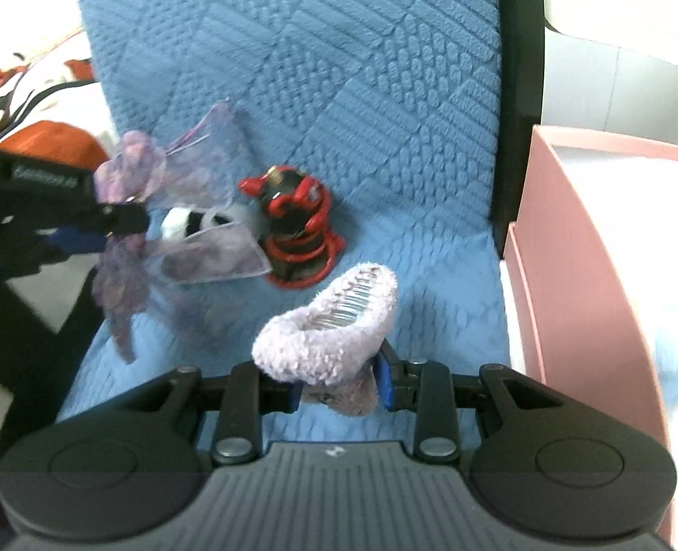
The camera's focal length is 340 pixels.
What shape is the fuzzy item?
It is a rounded, curved loop with an open middle.
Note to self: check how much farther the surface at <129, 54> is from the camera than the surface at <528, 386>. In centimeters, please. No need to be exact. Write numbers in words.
thirteen centimetres
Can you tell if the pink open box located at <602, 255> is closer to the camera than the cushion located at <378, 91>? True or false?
true
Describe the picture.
A gripper holds a fuzzy pale lilac item over a blue textured seat, with a black and red object behind it, another gripper holding something purple at the left and a pink container at the right.
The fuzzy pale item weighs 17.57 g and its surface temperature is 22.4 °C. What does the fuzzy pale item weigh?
17.57 g
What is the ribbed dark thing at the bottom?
It is a gripper with two jaws.
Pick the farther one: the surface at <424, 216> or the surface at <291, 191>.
the surface at <424, 216>
